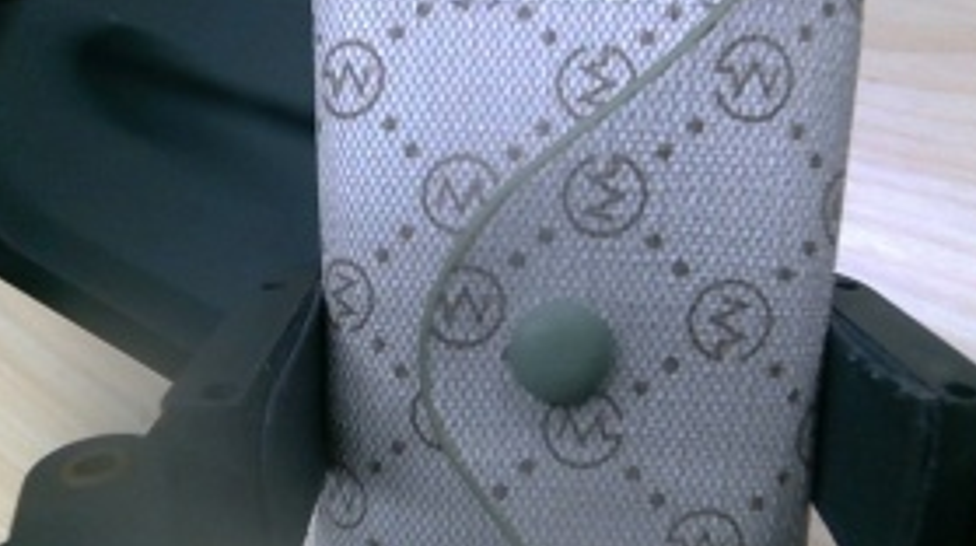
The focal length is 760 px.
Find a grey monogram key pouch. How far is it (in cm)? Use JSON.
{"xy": [582, 306], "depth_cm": 7.7}
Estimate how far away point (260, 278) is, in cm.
25.5
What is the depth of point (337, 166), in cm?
8.0
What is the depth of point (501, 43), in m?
0.07
